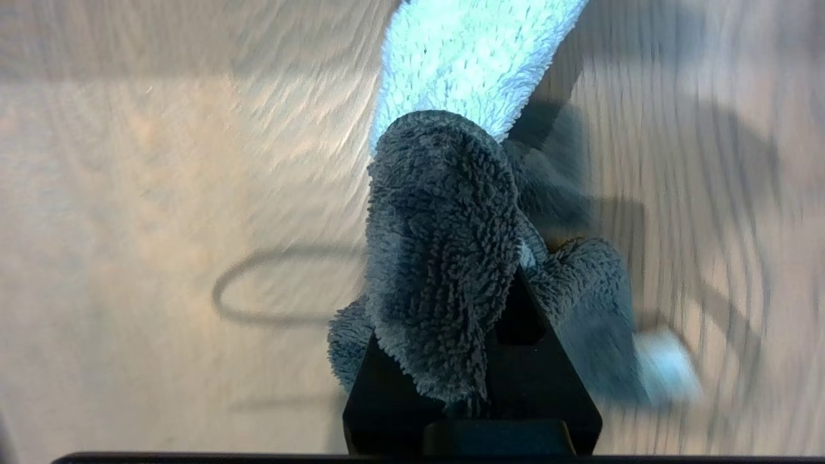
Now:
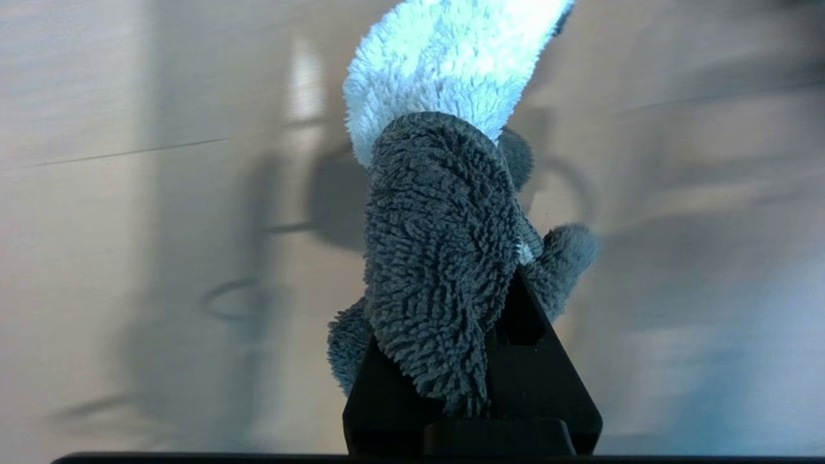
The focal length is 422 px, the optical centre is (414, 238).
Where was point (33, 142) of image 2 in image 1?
[238, 306]
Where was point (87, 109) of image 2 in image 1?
[302, 291]
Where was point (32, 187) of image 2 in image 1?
[220, 344]
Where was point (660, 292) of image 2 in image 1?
out of view
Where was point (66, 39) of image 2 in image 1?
[309, 224]
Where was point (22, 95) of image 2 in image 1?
[247, 263]
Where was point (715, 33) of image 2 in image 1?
out of view
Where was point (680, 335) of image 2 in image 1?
out of view
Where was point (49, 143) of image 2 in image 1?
[253, 311]
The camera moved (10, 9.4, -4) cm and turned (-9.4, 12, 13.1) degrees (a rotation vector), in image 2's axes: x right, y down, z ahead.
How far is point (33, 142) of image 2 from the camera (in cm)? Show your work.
Same point in image 1: (238, 306)
Lens distortion: small
Corrected for the turn = (238, 306) rotated by (9.4, -12, -13.1) degrees = (144, 292)
Shift in y = 292 - 142 = 150 px
Pixels from centre = 292 - 238 = 54 px
Depth = (focal length × move down - pixels from centre × move ahead) / shift = (422 × 9.4 - 54 × (-4)) / 150 = (3966.8 - (-216)) / 150 = 4182.8 / 150 = 27.9 cm
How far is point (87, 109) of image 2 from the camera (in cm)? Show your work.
Same point in image 1: (302, 291)
Lens distortion: small
Corrected for the turn = (302, 291) rotated by (9.4, -12, -13.1) degrees = (211, 259)
Shift in y = 259 - 109 = 150 px
Pixels from centre = 259 - 238 = 21 px
Depth = (focal length × move down - pixels from centre × move ahead) / shift = (422 × 9.4 - 21 × (-4)) / 150 = (3966.8 - (-84)) / 150 = 4050.8 / 150 = 27.0 cm
